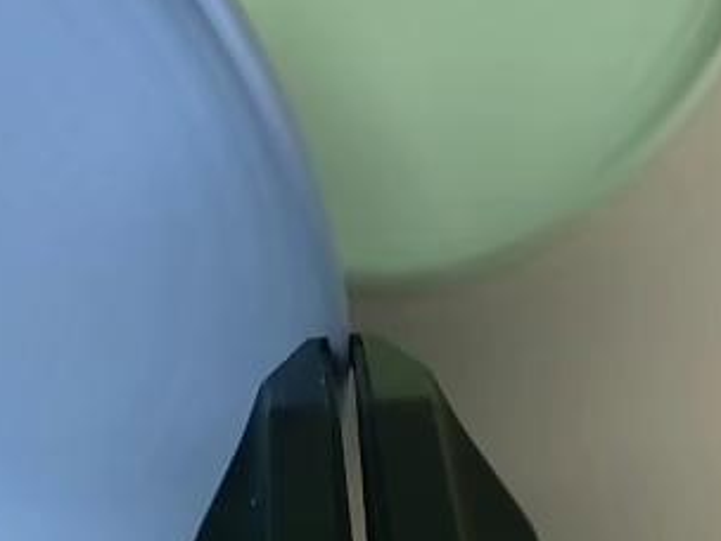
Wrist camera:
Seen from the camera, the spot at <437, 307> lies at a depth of twenty-eight centimetres.
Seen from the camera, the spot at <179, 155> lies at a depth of fourteen centimetres.
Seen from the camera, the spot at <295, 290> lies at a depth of fourteen centimetres.
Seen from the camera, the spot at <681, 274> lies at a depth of twenty-four centimetres.
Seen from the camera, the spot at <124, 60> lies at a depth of fourteen centimetres.
